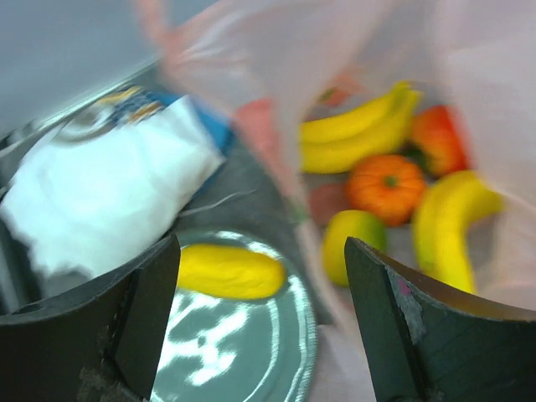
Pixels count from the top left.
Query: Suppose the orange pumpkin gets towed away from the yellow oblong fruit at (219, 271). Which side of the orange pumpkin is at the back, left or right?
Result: left
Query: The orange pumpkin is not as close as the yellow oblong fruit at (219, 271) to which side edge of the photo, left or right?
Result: left
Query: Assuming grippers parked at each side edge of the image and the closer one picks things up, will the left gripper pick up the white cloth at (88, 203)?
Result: yes
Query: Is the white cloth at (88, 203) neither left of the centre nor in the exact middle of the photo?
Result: no
